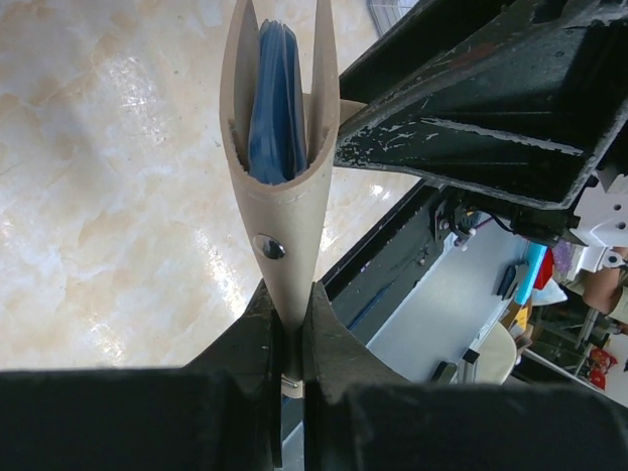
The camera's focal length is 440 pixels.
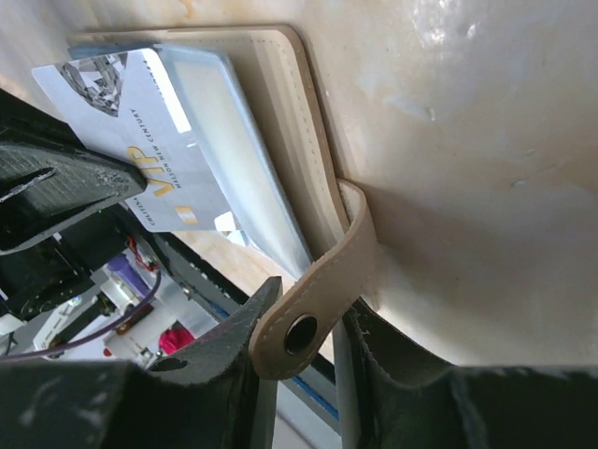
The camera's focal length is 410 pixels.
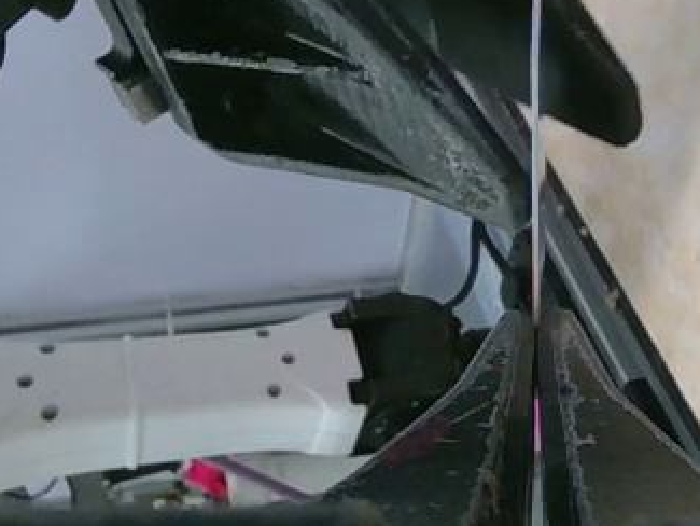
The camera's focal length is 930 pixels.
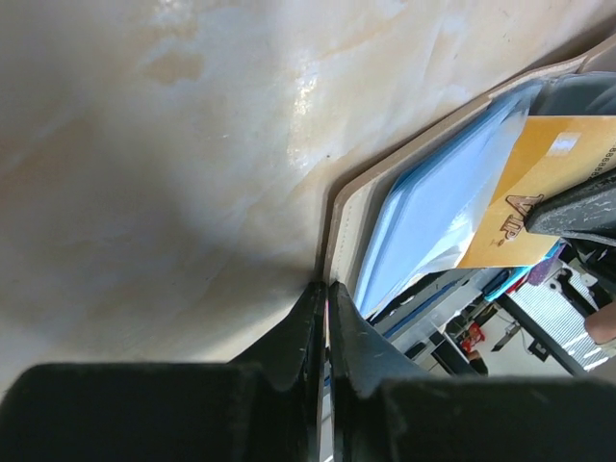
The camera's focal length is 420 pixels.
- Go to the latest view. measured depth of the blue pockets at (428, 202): 4.9 in
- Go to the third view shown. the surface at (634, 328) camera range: 20.3 in
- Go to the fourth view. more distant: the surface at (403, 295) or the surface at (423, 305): The surface at (423, 305)
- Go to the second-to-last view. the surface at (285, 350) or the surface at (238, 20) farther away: The surface at (285, 350)
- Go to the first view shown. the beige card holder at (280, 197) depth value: 2.8 in
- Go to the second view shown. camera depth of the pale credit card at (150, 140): 6.2 in
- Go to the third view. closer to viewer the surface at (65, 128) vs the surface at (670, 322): The surface at (670, 322)
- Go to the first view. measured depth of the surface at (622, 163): 5.5 in
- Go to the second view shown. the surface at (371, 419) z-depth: 2.4 in
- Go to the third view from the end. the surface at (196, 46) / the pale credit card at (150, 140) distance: 2.1 in
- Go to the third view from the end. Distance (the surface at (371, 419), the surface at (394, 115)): 2.2 in
